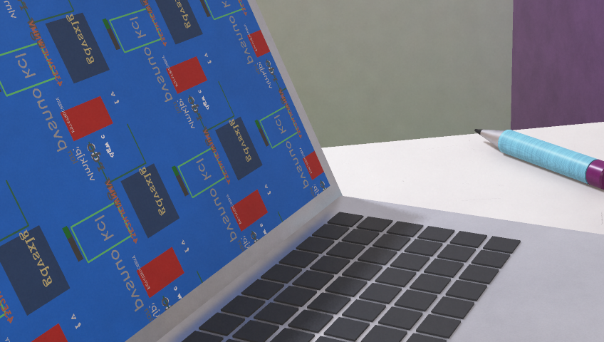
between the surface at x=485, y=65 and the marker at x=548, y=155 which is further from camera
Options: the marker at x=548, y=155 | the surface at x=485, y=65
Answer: the surface at x=485, y=65
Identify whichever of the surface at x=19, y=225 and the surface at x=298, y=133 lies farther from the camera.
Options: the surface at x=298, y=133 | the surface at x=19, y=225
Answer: the surface at x=298, y=133
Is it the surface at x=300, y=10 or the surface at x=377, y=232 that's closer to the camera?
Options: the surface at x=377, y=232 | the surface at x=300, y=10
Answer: the surface at x=377, y=232
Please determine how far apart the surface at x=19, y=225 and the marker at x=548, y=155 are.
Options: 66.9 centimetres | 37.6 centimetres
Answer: 37.6 centimetres
